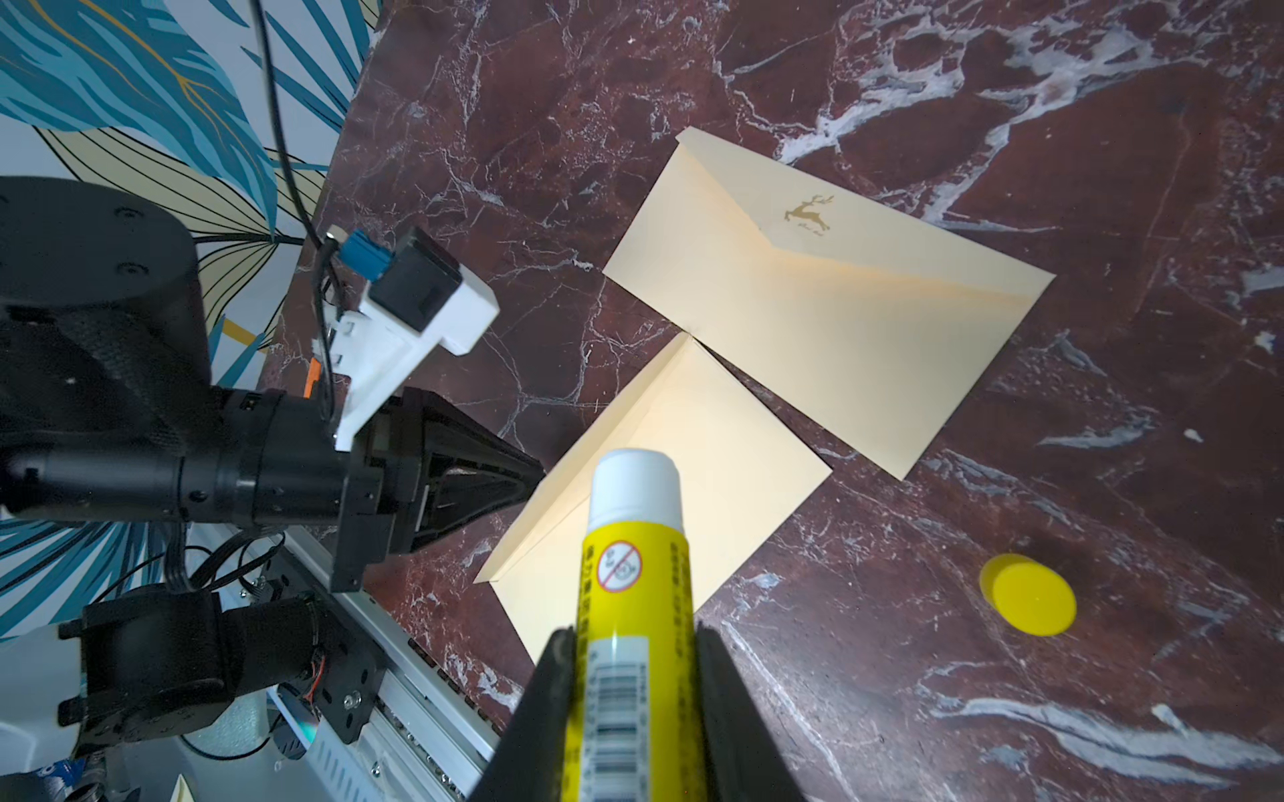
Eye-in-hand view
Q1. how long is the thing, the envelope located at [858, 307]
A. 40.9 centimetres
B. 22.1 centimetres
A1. B

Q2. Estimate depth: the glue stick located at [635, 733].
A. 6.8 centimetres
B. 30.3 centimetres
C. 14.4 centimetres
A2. A

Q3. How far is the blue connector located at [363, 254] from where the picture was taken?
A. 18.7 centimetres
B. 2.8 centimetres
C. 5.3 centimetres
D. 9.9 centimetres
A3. A

